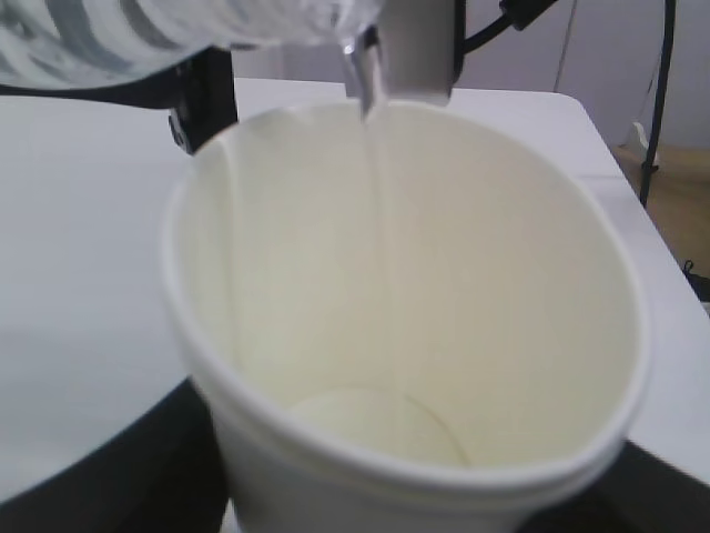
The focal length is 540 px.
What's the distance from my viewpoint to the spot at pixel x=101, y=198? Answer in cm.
Approximately 36.1 centimeters
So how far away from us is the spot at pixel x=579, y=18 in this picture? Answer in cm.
Approximately 139.0 centimeters
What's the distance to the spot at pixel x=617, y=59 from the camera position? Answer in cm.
Approximately 145.9 centimeters
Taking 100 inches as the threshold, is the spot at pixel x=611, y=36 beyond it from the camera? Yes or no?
No
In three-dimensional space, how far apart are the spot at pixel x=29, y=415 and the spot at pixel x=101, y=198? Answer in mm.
Approximately 176 millimeters
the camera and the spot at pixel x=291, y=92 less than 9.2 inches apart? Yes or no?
No
